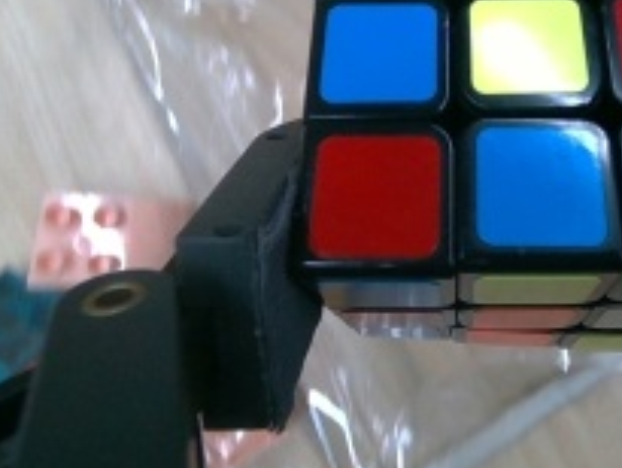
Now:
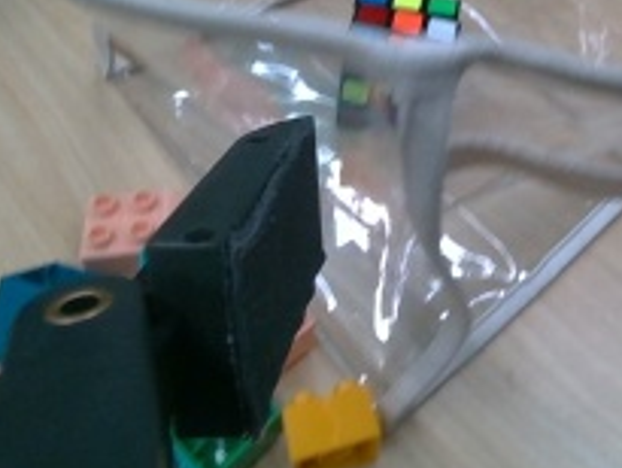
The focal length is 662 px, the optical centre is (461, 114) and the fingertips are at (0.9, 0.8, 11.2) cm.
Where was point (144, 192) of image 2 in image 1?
[106, 204]
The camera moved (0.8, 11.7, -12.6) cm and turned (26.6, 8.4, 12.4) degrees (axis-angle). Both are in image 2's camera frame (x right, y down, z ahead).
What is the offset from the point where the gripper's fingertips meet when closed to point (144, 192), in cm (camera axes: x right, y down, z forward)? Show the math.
In image 1: (106, 204)
Lens distortion: small
Without the rotation = (106, 204) rotated by (-26.6, -8.4, -12.4) degrees = (-65, 725)
Parallax in y = 725 − 192 = 533 px
Pixels from centre = 725 − 114 = 611 px
Depth = (focal length × move down − pixels from centre × move ahead) ÷ parallax = (662 × 11.7 − 611 × (-12.6)) ÷ 533 = (7745.4 − (-7698.6)) ÷ 533 = 15444 ÷ 533 = 29.0 cm
Right of the camera ≈ -14.0 cm
Down from the camera ≈ 3.4 cm
Offset = (right, down, depth) − fingertips = (-14.0, 3.4, 29.0) − (0.9, 0.8, 11.2) = (-14.9, 2.6, 17.8) cm
If I closed now, would that point be between the fingertips? no
